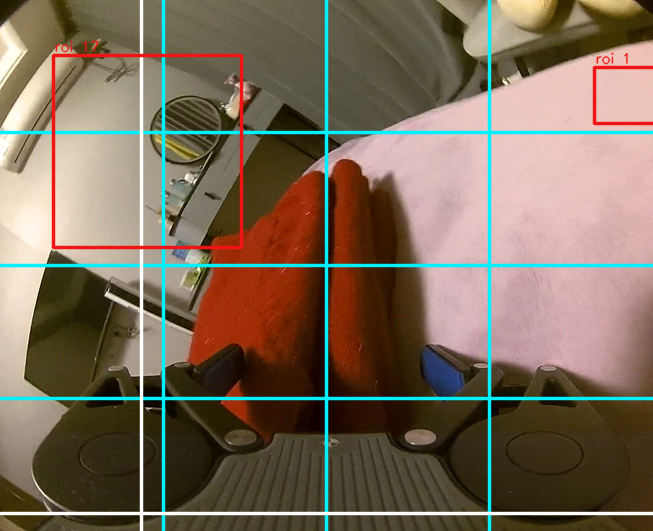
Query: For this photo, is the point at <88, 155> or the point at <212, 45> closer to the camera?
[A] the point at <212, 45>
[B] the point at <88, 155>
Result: [A] the point at <212, 45>
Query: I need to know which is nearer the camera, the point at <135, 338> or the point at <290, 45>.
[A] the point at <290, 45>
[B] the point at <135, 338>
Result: [A] the point at <290, 45>
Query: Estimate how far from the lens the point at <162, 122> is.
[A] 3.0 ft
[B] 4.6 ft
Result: [B] 4.6 ft
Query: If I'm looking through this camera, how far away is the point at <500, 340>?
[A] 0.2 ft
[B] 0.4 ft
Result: [B] 0.4 ft
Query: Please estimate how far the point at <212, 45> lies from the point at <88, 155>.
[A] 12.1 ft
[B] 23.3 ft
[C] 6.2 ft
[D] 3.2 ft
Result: [D] 3.2 ft
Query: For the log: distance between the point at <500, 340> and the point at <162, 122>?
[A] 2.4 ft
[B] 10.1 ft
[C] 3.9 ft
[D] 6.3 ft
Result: [D] 6.3 ft
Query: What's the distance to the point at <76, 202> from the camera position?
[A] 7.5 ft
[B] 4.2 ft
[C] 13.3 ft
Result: [B] 4.2 ft
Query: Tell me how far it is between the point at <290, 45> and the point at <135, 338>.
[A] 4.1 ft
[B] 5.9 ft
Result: [B] 5.9 ft
